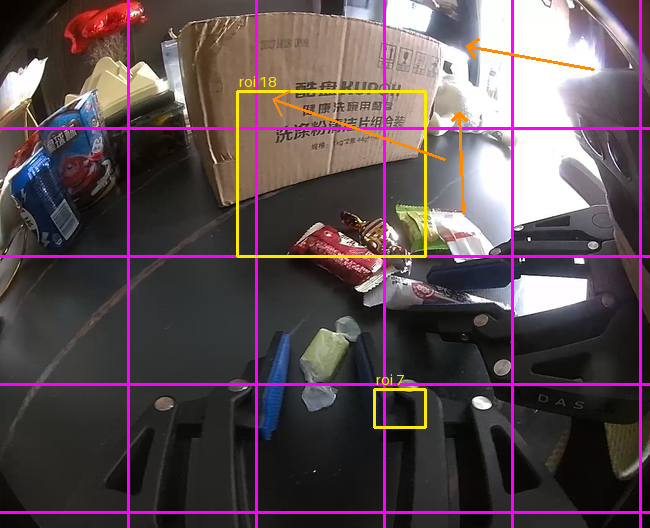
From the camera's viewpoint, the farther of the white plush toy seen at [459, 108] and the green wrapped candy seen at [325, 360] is the white plush toy.
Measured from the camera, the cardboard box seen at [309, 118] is 6.5in away.
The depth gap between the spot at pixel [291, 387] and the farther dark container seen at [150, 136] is 4.2in.
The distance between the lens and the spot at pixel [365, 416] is 4.2in.
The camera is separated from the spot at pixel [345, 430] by 4.1in.
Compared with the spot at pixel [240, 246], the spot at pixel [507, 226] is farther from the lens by 1.5in.
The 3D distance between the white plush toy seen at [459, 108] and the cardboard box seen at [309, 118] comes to 13.7in.
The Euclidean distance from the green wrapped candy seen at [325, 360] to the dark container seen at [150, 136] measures 12.7in.
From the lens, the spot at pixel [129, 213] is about 7.5in away.
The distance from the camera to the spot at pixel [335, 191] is 8.3in.
